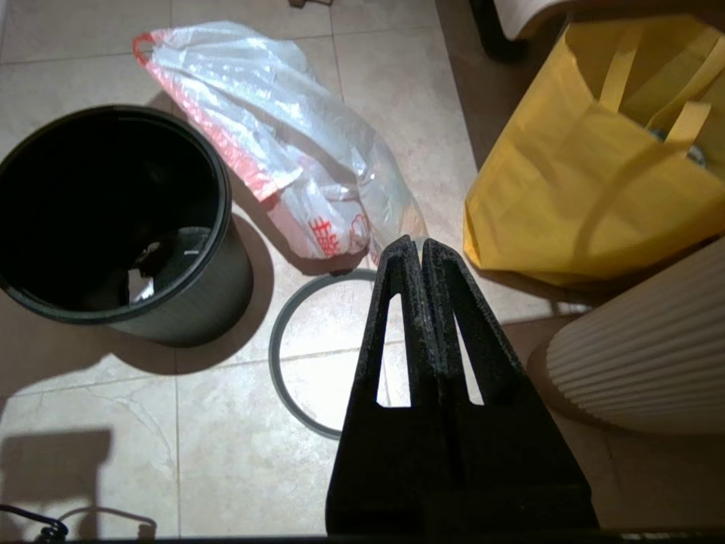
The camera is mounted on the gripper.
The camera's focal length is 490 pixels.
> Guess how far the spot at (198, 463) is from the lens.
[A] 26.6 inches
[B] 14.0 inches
A
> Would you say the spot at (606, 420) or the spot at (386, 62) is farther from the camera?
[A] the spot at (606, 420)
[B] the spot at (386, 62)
B
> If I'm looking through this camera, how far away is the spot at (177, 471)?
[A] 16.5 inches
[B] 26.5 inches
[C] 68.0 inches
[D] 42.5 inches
B
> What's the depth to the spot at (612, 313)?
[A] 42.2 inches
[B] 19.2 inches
B
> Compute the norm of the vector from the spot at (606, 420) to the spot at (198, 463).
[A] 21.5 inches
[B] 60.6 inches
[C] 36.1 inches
A
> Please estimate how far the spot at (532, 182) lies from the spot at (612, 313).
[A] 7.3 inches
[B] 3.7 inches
A
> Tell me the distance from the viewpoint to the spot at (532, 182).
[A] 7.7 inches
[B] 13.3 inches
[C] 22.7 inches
C
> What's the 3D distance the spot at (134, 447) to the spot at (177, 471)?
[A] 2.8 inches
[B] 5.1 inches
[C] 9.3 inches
A
